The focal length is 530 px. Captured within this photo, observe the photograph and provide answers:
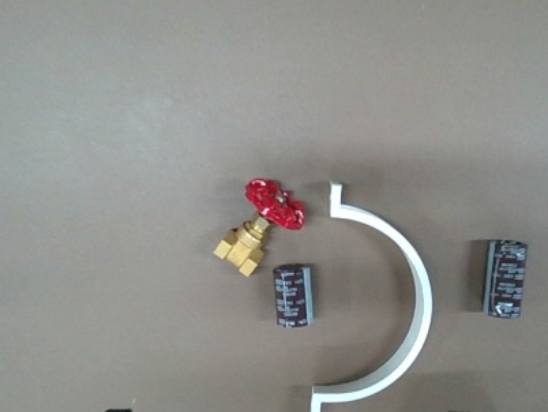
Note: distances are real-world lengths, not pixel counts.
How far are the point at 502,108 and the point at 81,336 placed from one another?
1.297ft

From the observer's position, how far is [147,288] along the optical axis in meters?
0.444

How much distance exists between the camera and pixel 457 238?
0.433 meters

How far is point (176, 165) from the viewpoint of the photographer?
43.3 centimetres

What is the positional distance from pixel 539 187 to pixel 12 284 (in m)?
0.442

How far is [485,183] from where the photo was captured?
0.427 metres

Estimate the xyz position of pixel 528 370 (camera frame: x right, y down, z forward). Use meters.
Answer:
(0.226, 0.146, 0.442)

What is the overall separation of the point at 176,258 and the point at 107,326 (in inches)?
3.26

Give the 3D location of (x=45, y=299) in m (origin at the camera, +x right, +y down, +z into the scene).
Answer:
(-0.187, 0.077, 0.447)

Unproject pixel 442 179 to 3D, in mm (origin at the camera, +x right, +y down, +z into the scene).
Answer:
(139, -22, 428)

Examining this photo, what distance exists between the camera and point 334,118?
426mm

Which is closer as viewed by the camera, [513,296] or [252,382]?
[513,296]

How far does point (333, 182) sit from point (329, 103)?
6.3 centimetres

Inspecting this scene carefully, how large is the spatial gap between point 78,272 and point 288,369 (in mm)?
191

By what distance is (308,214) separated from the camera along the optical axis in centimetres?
43.4

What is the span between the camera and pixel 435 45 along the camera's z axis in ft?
1.369

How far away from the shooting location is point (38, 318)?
0.448 meters

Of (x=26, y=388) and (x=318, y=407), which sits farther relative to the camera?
(x=26, y=388)

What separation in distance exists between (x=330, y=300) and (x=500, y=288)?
140 millimetres

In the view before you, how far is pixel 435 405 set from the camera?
17.63 inches
